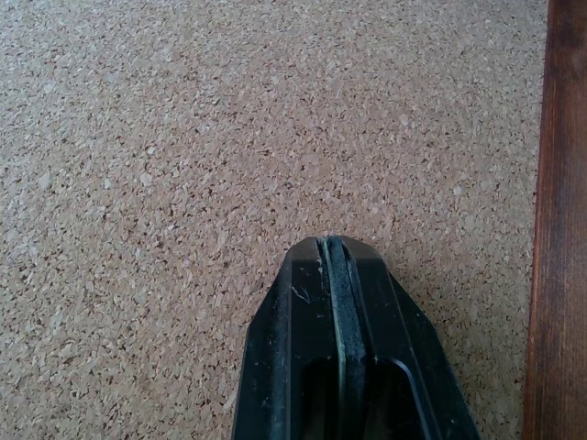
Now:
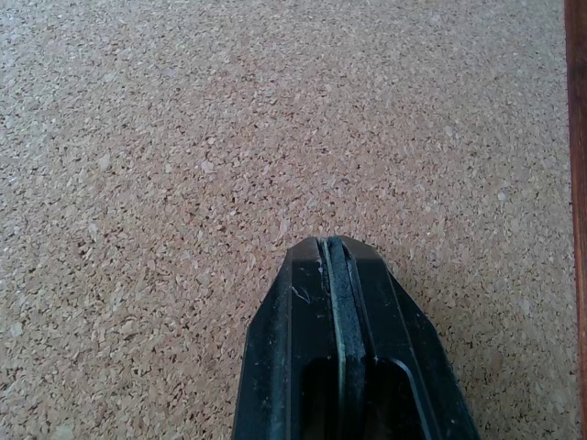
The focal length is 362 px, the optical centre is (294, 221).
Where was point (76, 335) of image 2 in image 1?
[18, 360]
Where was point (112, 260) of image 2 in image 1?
[52, 284]
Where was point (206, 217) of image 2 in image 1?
[144, 233]
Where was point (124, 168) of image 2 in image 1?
[63, 186]
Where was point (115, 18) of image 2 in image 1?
[54, 21]
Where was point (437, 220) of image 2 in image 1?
[383, 222]
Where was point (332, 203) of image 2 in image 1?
[271, 210]
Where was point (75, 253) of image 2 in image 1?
[17, 278]
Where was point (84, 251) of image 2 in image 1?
[26, 276]
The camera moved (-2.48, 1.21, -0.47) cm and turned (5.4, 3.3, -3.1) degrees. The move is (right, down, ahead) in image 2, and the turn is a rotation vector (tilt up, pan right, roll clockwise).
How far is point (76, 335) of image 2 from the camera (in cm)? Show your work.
Match in image 1: (18, 360)
Lens distortion: small
Without the rotation = (18, 360) rotated by (-5.4, -3.3, 3.1) degrees = (-38, 391)
Disparity in x = -38 - 76 = -114 px
Pixels from centre = -38 - 294 = -332 px
Depth = (focal length × move right - pixels from centre × move ahead) / disparity = (362 × (-2.48) - (-332) × (-0.47)) / (-114) = (-897.76 - 156.04) / (-114) = -1053.8 / (-114) = 9.2 cm
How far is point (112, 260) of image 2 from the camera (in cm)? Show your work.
Match in image 1: (52, 284)
Lens distortion: small
Without the rotation = (52, 284) rotated by (-5.4, -3.3, 3.1) degrees = (11, 309)
Disparity in x = 11 - 112 = -101 px
Pixels from centre = 11 - 294 = -283 px
Depth = (focal length × move right - pixels from centre × move ahead) / disparity = (362 × (-2.48) - (-283) × (-0.47)) / (-101) = (-897.76 - 133.01) / (-101) = -1030.77 / (-101) = 10.2 cm
